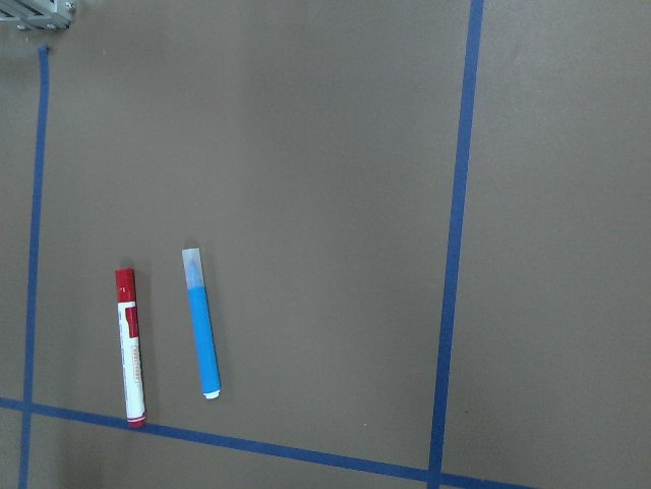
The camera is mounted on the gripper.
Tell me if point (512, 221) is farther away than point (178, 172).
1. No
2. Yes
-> 1. No
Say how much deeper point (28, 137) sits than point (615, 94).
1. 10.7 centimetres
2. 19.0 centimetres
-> 1. 10.7 centimetres
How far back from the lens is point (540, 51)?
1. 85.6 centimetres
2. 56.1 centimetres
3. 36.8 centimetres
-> 3. 36.8 centimetres
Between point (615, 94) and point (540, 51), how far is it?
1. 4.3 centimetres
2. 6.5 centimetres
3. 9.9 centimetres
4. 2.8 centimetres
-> 2. 6.5 centimetres
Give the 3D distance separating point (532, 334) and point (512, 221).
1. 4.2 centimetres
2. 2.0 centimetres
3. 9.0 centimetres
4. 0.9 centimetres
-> 3. 9.0 centimetres
